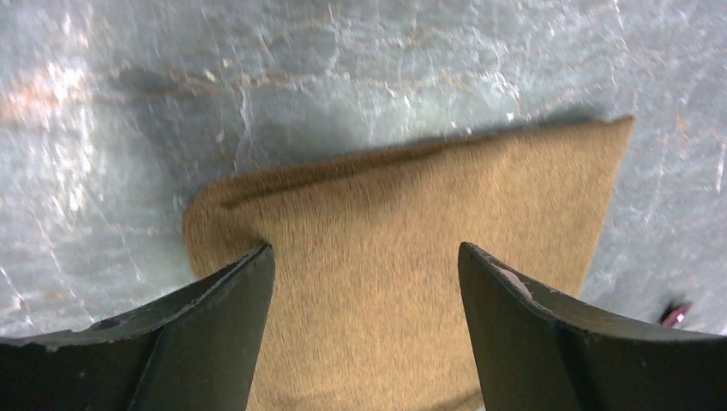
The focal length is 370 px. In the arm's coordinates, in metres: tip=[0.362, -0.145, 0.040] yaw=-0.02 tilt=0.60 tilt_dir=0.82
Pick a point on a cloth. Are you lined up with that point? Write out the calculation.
Cloth: at (364, 217)
Spot straight below the gripper: (343, 227)
Offset right in the image ≈ 0.011 m
Offset up in the image ≈ 0.003 m
Image right, in the arm's axes = (cos(yaw), sin(yaw)) = (cos(-0.02), sin(-0.02)) = (1.000, -0.020)
Image up, in the arm's axes = (-sin(yaw), cos(yaw)) = (0.020, 1.000)
Move = offset right × image right + offset up × image up = 0.011 × (1.000, -0.020) + 0.003 × (0.020, 1.000) = (0.011, 0.003) m
Target = tip + move = (0.362, -0.145) + (0.011, 0.003) = (0.373, -0.142) m
Distance to move = √(0.011² + 0.003²) = 0.011 m
Lined up (within 0.02 m)? 0.011 < 0.02, so yes
